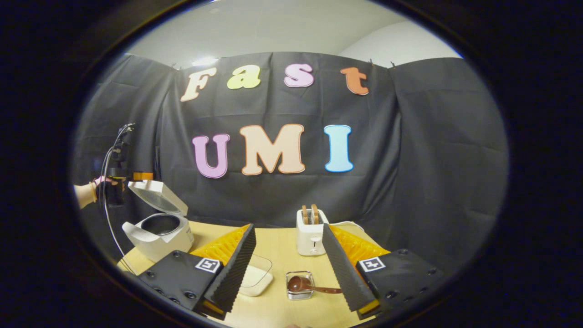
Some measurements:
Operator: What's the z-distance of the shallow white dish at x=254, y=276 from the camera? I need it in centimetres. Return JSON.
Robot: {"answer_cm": 36.9}
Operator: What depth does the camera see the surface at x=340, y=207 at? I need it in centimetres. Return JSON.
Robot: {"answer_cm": 79.9}
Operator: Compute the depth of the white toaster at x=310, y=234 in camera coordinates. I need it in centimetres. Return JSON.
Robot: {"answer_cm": 48.1}
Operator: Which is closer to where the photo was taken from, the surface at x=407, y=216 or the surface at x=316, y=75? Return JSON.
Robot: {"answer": "surface at x=407, y=216"}
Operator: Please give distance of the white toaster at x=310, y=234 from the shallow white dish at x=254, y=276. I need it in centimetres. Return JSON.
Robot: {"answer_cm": 28.1}
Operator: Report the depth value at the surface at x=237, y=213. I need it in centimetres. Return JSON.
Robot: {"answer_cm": 82.9}
